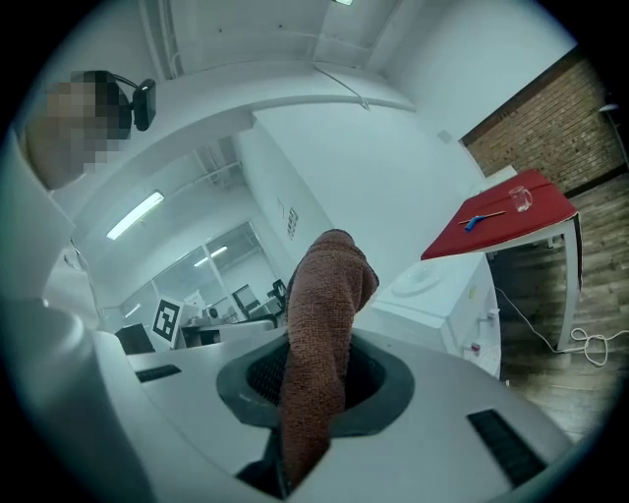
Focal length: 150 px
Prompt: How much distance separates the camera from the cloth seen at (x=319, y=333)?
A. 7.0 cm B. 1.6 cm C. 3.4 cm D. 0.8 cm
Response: A

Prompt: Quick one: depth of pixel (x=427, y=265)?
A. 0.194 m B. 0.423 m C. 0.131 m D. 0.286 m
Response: B

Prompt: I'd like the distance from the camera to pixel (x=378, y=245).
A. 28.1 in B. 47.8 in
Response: A

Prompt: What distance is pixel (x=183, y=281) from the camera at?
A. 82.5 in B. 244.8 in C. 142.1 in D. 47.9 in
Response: A

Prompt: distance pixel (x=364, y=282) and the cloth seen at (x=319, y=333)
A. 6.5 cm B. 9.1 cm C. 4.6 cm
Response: C

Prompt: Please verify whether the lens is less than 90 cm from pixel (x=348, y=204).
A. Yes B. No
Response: A

